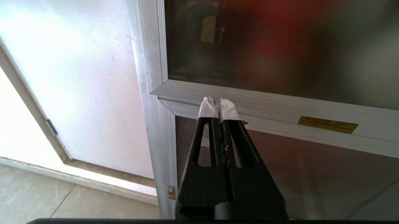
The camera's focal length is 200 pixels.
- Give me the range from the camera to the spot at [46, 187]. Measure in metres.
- 1.151 m.
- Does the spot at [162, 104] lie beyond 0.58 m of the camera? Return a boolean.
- False
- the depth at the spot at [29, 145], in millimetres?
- 1035 mm.
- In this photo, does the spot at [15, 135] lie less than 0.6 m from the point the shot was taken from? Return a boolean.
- False
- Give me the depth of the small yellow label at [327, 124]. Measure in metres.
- 0.318 m.
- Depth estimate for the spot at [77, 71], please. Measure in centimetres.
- 67.4 cm.
